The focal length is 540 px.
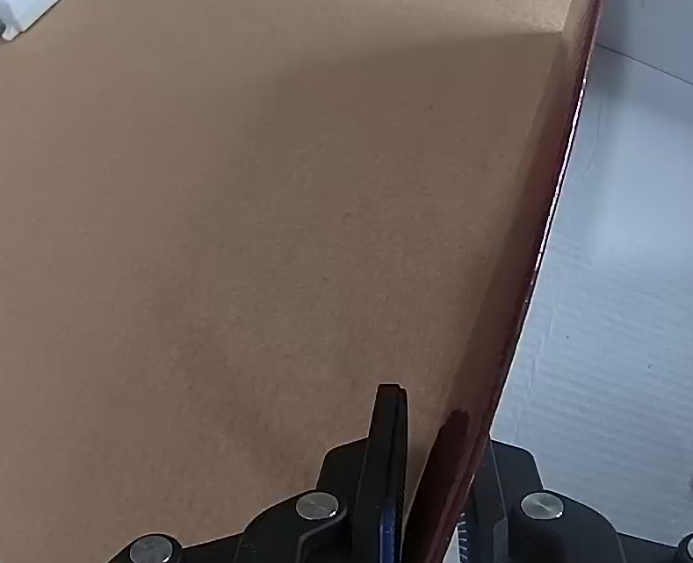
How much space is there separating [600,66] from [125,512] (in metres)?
0.291

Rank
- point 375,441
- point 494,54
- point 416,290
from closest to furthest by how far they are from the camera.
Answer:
1. point 375,441
2. point 416,290
3. point 494,54

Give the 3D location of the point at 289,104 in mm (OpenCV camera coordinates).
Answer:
(-28, -80, 238)

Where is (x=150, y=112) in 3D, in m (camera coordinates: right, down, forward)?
(-0.098, -0.080, 0.243)

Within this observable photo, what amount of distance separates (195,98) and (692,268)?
0.783 feet

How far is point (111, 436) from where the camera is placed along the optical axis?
187mm

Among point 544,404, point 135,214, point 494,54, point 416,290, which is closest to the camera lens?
point 544,404

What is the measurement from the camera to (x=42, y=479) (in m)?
0.182

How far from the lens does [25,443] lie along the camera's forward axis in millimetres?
187

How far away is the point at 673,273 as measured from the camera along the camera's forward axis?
192 millimetres

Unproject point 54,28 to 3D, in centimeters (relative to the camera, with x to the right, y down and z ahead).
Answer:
(-19.4, -15.6, 28.2)

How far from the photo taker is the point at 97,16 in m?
0.281

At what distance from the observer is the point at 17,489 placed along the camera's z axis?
7.10 inches

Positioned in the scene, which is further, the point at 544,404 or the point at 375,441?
the point at 544,404

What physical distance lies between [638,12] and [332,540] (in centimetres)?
25.4

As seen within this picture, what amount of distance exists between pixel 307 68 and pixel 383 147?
2.41 inches

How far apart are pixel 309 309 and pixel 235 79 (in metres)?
0.125

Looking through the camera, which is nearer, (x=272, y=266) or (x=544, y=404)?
(x=544, y=404)

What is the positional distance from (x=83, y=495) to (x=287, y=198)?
5.69 inches

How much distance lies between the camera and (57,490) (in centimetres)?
18.0

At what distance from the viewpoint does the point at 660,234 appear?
0.198 meters

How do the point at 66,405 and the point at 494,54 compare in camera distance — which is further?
the point at 494,54

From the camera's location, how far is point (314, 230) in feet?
0.694
